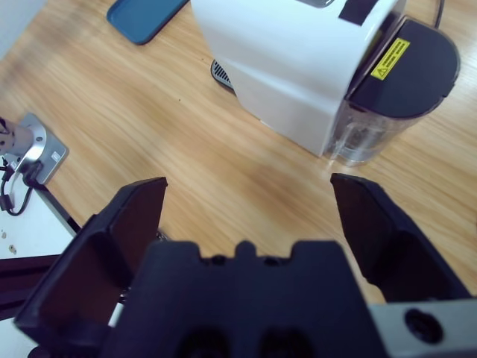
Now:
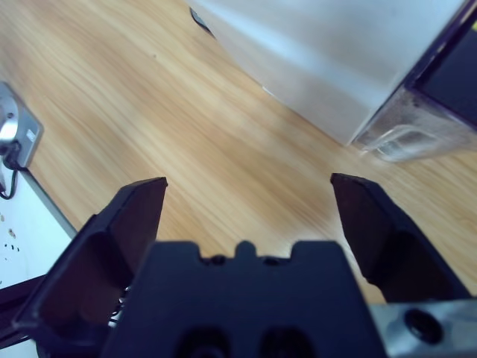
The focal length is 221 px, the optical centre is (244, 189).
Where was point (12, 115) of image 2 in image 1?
[41, 139]
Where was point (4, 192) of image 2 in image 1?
[11, 209]
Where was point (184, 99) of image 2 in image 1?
[201, 129]
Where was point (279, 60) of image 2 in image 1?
[281, 94]
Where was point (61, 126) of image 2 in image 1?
[88, 149]
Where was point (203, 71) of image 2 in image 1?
[216, 110]
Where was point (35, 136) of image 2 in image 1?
[60, 157]
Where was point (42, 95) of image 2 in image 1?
[72, 124]
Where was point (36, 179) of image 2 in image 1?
[52, 194]
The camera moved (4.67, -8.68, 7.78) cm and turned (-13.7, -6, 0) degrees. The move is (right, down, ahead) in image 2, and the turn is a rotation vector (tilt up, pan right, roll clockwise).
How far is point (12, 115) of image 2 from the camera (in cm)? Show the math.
Match in image 1: (41, 139)
Lens distortion: too large to triangulate
Depth by eye ~ 41.3 cm
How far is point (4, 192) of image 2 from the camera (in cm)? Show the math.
Match in image 1: (11, 209)
Lens distortion: too large to triangulate
Depth by eye ~ 47.7 cm
